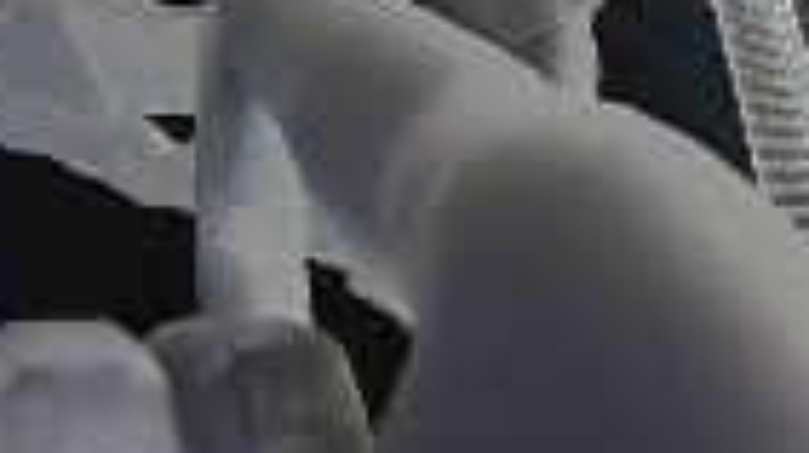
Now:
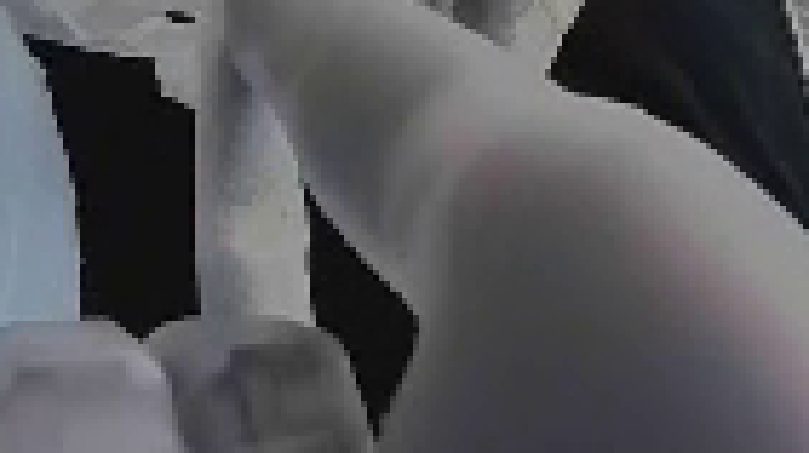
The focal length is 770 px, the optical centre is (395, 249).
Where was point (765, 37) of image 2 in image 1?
[705, 88]
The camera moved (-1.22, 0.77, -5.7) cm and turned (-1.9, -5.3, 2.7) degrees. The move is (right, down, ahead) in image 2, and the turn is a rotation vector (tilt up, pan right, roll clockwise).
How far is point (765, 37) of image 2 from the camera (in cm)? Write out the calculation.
Match in image 1: (705, 88)
Lens distortion: too large to triangulate
Depth by eye ≈ 181.0 cm
